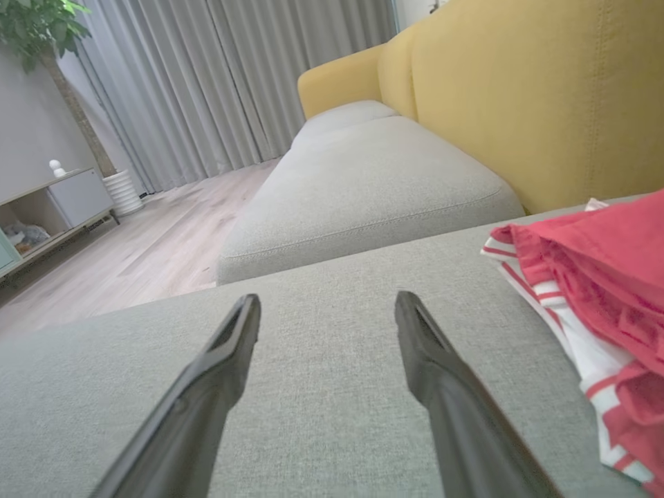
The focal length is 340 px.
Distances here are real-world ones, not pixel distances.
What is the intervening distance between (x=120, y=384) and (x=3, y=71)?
3.431 metres

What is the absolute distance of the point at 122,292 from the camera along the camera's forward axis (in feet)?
4.873

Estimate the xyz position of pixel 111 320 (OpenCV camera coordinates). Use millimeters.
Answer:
(-281, 91, 418)

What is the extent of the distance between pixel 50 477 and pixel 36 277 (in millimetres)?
2552

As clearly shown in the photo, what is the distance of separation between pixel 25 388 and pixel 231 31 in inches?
141.55

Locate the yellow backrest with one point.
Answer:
(571, 104)

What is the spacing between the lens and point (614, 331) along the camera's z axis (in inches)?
5.91

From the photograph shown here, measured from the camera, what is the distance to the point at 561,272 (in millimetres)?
191

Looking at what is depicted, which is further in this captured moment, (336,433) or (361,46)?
(361,46)

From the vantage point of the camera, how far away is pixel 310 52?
323.0 centimetres

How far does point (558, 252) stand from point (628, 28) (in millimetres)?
380

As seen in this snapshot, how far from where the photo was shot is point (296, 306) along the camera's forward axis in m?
0.312

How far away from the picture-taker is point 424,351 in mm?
81

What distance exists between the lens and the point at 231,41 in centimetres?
320.0

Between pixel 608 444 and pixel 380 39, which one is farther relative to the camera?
pixel 380 39

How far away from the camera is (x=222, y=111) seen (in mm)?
3449

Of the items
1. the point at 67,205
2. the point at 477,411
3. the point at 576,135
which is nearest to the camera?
the point at 477,411

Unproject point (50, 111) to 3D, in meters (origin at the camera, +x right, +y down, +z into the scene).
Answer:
(-2.335, -1.148, 2.781)
